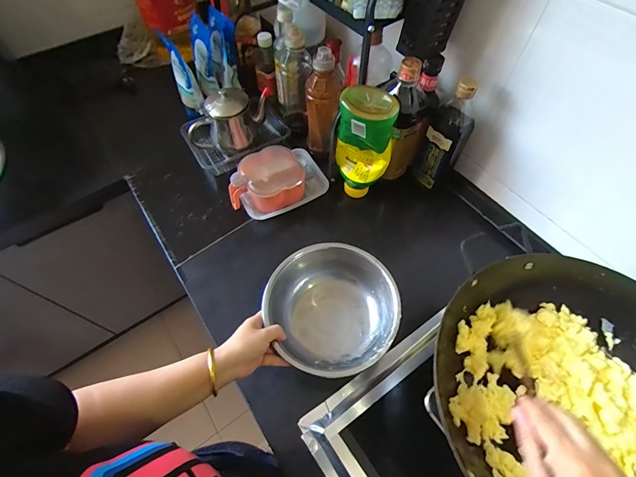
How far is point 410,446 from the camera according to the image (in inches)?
24.27

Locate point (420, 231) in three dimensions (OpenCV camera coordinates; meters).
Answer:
(0.240, -0.016, 0.770)

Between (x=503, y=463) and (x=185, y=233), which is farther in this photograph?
(x=185, y=233)

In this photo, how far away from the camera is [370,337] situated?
1.777 feet

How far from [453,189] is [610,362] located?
39.5cm

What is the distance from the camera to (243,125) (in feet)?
2.39

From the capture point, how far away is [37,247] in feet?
2.41

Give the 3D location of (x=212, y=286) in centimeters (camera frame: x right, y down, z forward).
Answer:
(-19.9, 9.1, 62.0)

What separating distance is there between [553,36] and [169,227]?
0.74 meters

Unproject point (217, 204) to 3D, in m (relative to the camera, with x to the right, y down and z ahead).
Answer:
(-0.217, -0.073, 0.714)

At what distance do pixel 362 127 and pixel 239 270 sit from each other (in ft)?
1.13

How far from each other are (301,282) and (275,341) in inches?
4.89

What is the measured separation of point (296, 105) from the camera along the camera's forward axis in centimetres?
84.0

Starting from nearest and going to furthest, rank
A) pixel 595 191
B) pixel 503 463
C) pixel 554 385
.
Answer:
pixel 503 463
pixel 554 385
pixel 595 191

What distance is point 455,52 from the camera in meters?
0.57

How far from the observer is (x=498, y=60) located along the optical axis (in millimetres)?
533

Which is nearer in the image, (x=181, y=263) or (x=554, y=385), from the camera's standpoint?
(x=554, y=385)

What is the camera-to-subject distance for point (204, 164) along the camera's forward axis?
0.72 m

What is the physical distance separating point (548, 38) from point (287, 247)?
52.7cm

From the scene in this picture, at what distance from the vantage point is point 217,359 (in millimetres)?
419

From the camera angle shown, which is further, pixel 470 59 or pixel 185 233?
pixel 185 233

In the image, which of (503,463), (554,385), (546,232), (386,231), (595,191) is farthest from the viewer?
(386,231)

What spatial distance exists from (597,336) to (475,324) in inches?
6.53
